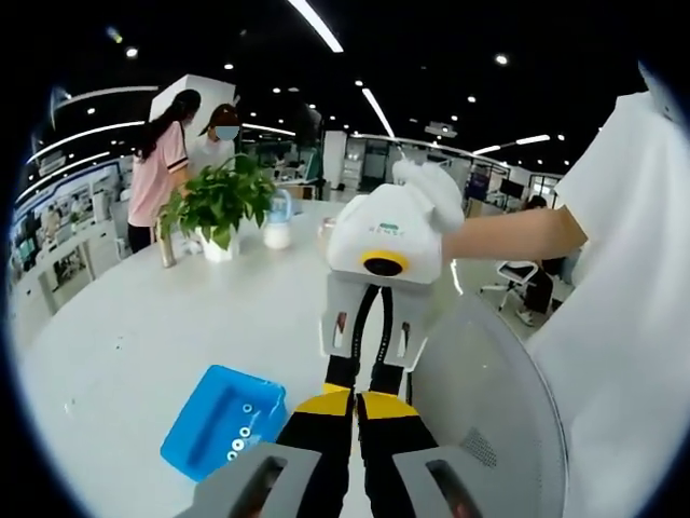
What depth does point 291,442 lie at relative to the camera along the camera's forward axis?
0.063 meters

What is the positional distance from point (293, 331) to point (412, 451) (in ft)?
1.283

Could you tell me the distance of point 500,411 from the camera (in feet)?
0.641

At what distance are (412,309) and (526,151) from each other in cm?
578.9

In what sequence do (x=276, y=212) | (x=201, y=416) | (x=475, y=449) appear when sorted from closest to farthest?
(x=475, y=449) → (x=201, y=416) → (x=276, y=212)

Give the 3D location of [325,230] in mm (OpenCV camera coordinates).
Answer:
(-96, -148, 646)

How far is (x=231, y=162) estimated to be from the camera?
0.542 meters

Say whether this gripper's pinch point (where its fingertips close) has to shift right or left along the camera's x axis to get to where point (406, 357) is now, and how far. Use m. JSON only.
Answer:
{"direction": "right", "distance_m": 0.032}

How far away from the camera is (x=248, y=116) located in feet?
10.743

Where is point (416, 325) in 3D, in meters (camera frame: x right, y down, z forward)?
(0.043, 0.033, 0.163)

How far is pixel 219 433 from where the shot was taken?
21.5cm

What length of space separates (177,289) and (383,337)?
0.602 meters

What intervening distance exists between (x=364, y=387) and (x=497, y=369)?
0.651ft

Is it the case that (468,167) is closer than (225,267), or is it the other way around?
(225,267)

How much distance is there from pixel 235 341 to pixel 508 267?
7.458ft

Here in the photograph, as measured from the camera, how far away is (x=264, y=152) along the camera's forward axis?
4.375 meters

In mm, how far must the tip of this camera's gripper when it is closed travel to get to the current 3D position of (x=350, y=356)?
46

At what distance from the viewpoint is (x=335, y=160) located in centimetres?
510.0

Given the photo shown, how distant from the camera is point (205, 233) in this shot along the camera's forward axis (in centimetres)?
52.6

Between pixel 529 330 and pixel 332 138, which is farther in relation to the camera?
pixel 332 138

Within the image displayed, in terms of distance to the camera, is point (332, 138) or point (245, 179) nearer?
point (245, 179)

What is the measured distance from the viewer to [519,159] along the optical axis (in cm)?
391.3

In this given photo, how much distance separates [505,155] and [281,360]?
6.199m

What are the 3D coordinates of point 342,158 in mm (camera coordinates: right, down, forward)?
(-393, -3057, 5052)

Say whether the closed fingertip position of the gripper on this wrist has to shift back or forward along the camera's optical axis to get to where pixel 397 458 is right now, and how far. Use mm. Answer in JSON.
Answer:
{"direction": "back", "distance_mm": 59}

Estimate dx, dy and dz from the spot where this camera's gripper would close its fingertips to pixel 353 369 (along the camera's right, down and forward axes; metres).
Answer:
(-0.007, 0.005, 0.042)

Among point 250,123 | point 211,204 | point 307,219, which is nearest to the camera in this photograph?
point 211,204
